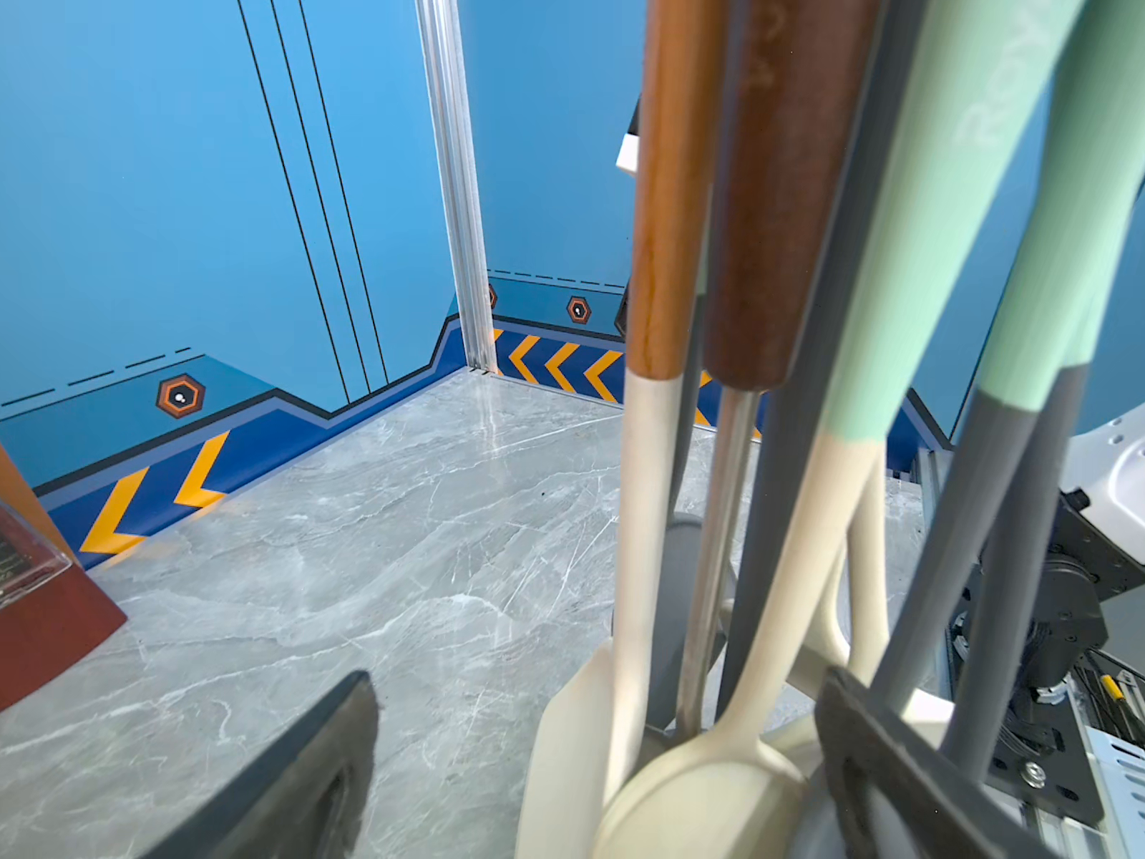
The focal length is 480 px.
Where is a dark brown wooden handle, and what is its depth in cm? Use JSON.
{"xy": [803, 43], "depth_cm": 6.5}
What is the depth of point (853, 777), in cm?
8.0
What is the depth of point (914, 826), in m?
0.065
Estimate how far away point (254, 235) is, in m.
0.564
